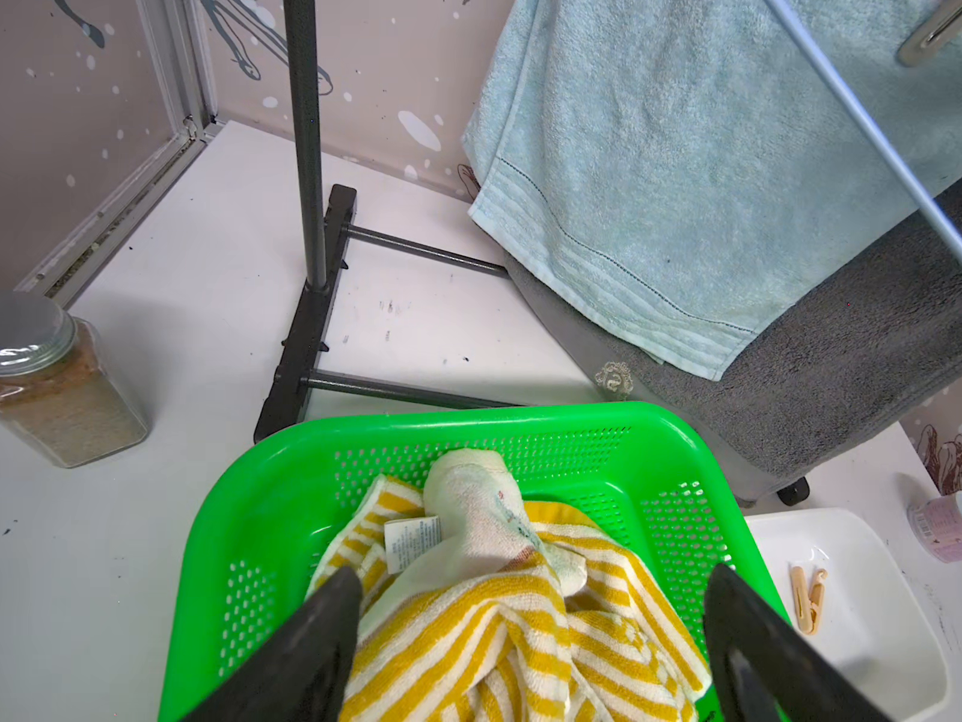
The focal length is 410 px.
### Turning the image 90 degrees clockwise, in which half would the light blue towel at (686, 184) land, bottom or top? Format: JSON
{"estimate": "bottom"}

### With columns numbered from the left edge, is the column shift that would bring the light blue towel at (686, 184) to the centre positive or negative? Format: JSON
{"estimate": "negative"}

